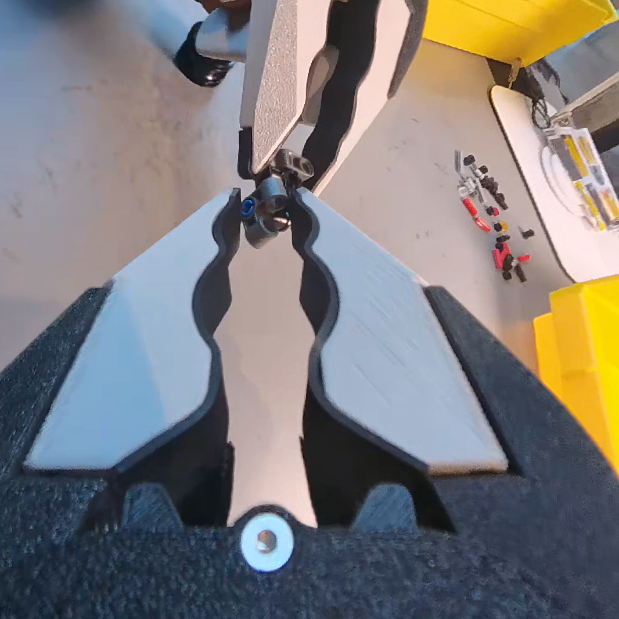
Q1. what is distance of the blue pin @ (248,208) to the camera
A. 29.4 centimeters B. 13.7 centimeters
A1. B

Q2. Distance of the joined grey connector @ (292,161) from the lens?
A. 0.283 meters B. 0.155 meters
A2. B

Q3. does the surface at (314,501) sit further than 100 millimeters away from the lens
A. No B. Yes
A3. B

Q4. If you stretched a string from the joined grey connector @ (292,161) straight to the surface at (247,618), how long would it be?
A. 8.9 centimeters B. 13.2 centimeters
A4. B

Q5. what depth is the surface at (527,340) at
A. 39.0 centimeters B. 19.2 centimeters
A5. A

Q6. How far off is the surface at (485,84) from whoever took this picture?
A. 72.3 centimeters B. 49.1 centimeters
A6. B

